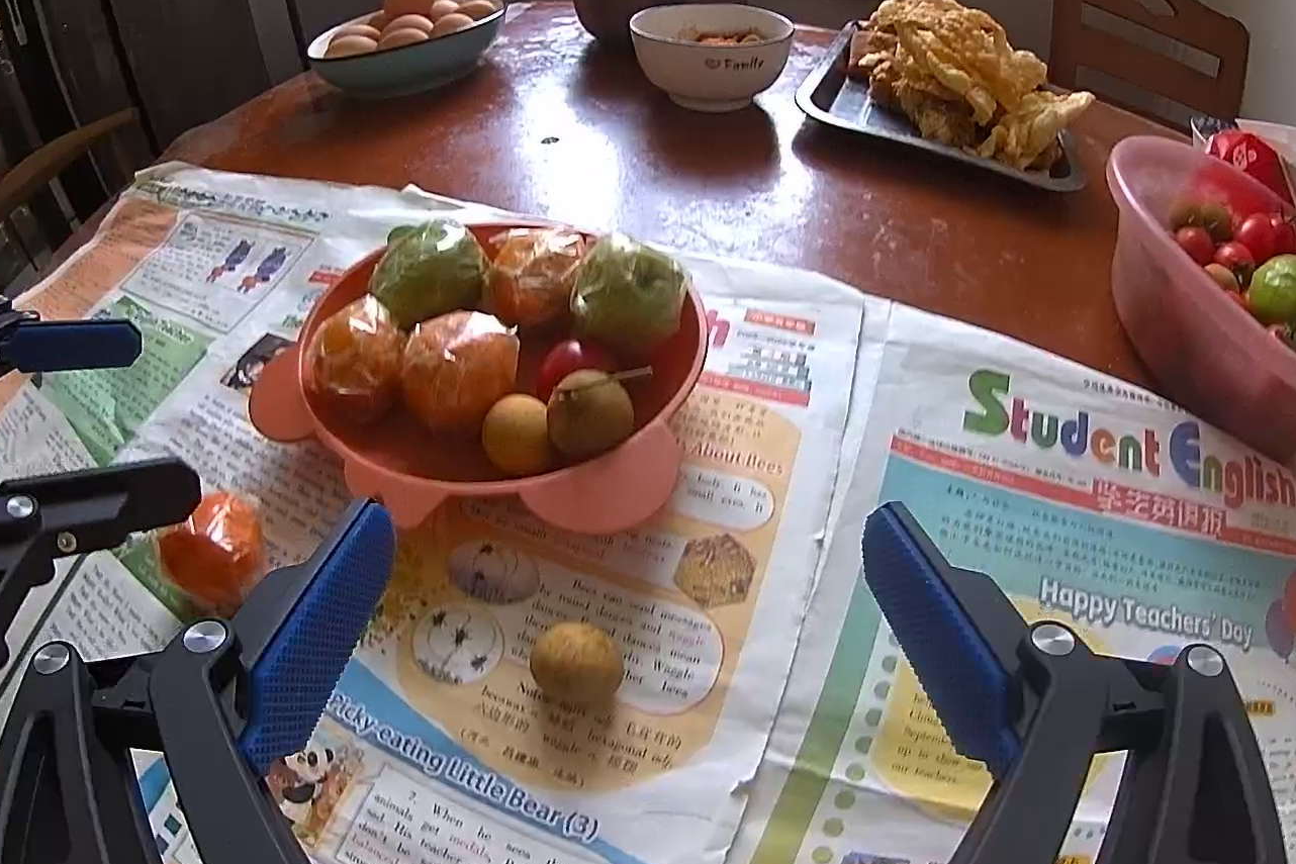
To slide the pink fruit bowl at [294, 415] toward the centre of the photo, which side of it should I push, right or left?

Left.

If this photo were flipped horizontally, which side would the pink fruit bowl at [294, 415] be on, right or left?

Right.

